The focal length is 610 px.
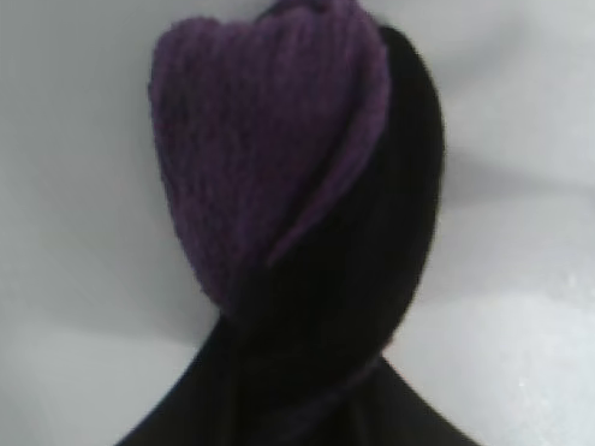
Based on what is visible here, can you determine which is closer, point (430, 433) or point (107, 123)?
point (430, 433)

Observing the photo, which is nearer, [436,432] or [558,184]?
[436,432]

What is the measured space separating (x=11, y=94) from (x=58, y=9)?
2.1cm

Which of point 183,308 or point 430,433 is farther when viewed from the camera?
point 183,308

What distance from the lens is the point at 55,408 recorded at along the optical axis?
0.520 feet

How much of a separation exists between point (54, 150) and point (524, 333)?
4.27 inches

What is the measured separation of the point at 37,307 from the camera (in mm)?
146

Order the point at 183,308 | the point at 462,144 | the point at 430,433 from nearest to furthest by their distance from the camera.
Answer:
1. the point at 430,433
2. the point at 462,144
3. the point at 183,308

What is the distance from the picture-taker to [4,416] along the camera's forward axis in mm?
161

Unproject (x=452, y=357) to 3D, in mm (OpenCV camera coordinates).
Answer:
(34, 30, 140)

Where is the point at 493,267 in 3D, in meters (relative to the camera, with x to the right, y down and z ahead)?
(0.041, 0.009, 0.132)

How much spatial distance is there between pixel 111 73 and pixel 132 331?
6.1 centimetres

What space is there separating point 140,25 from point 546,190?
8.6cm

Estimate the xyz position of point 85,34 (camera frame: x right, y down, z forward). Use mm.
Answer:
(-42, -38, 120)

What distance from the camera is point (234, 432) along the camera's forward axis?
86 millimetres

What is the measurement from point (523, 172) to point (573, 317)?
35 mm

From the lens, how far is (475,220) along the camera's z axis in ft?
0.419

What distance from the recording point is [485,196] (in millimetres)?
126

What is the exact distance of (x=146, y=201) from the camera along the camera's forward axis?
132 mm

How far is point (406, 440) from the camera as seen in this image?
0.251 ft

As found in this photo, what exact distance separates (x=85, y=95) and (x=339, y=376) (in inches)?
3.02

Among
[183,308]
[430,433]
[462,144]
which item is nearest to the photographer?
[430,433]

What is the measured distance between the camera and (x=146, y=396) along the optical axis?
154 mm
